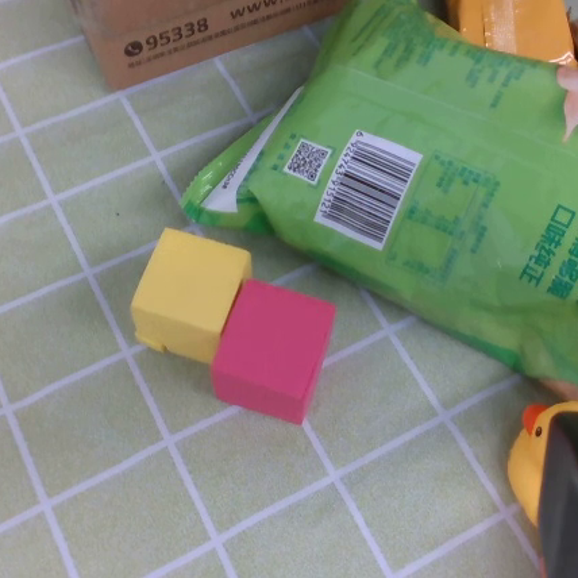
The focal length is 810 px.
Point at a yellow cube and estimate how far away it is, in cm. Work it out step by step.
Pixel: (191, 281)
Endpoints: (143, 274), (229, 313)
Span in pixels = sqrt((229 - 143)^2 + (313 - 274)^2) = 94 px
Physical span ≈ 3.6 cm
Distance = focal length * physical span / span in pixels = 810 * 3.6 / 94 = 31.0 cm
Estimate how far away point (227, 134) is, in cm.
38.7
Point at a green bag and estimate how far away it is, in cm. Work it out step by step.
Pixel: (530, 203)
Endpoints: (428, 320), (548, 63)
Span in pixels = sqrt((548 - 428)^2 + (320 - 63)^2) = 284 px
Physical span ≈ 10.7 cm
Distance = focal length * physical span / span in pixels = 810 * 10.7 / 284 = 30.5 cm
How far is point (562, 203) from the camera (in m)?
0.290
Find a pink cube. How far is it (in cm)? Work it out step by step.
Pixel: (274, 340)
Endpoints: (253, 409), (291, 291)
Span in pixels = sqrt((291 - 253)^2 + (409 - 291)^2) = 124 px
Physical span ≈ 4.8 cm
Distance = focal length * physical span / span in pixels = 810 * 4.8 / 124 = 31.4 cm
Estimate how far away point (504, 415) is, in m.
0.323
